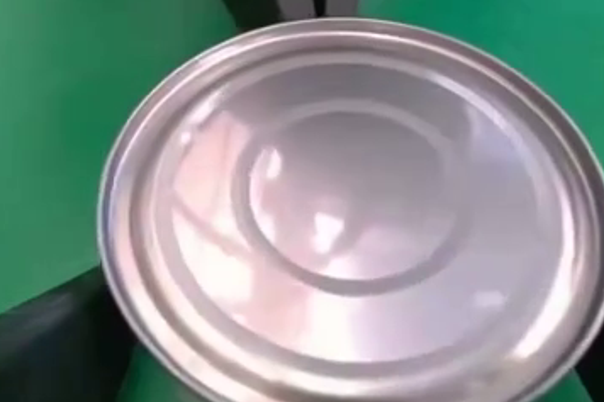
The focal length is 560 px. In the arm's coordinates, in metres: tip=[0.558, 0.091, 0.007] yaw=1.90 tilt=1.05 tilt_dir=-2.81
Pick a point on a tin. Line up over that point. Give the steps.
Tin: pixel (360, 233)
Spot straight below the gripper: (354, 279)
Gap right in the picture ≈ -0.002 m
Gap up in the picture ≈ -0.008 m, after correcting for the viewing angle (in raw pixels, the point is above the landing spot)
Picture right, in the arm's axes = (cos(yaw), sin(yaw)) = (cos(1.90), sin(1.90)) = (-0.323, 0.946)
Picture up, in the arm's axes = (-sin(yaw), cos(yaw)) = (-0.946, -0.323)
Move = gap right * picture right + gap up * picture up = -0.002 * (-0.323, 0.946) + (-0.008) * (-0.946, -0.323) = (0.008, 0.001) m
New position = tip + move = (0.558, 0.091) + (0.008, 0.001) = (0.566, 0.092) m
Length of the move = sqrt(0.008^2 + 0.001^2) = 0.008 m
Lined up already (within 0.02 m)? 0.008 < 0.02, so yes
